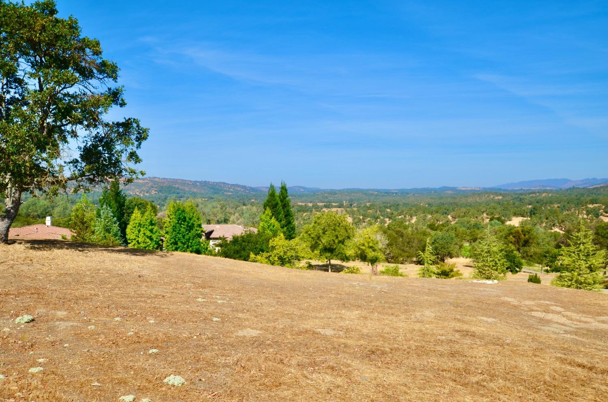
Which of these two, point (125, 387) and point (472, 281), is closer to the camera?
point (125, 387)

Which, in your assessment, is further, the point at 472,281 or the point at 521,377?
the point at 472,281

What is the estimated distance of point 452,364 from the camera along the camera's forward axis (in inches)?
336

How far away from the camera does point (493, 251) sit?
38.1 meters

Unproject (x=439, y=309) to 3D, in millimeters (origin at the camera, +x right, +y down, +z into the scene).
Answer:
(5705, 4554, 15258)

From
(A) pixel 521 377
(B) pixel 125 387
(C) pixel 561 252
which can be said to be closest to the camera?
(B) pixel 125 387

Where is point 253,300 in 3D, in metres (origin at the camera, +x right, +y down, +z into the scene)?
(-2.02, 4.00, 14.50)

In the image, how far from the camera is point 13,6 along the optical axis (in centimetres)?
1638

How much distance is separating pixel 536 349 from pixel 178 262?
18385 mm

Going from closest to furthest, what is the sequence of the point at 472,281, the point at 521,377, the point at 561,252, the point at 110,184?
the point at 521,377
the point at 110,184
the point at 472,281
the point at 561,252

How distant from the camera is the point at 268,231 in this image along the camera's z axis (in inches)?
1784

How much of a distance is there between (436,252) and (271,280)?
64.0 m

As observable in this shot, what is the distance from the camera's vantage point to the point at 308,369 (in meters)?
7.73

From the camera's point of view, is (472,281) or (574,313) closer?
(574,313)

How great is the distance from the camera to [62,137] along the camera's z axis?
18766mm

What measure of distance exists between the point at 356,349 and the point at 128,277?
11.0 metres

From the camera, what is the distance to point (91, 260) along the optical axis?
17828 mm

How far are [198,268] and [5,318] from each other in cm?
1214

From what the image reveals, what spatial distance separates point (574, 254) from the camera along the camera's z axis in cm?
3266

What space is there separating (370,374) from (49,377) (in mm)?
6019

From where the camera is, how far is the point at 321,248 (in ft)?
138

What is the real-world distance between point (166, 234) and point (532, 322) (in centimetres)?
4343

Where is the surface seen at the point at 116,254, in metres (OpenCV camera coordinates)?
(-10.67, 3.04, 20.59)
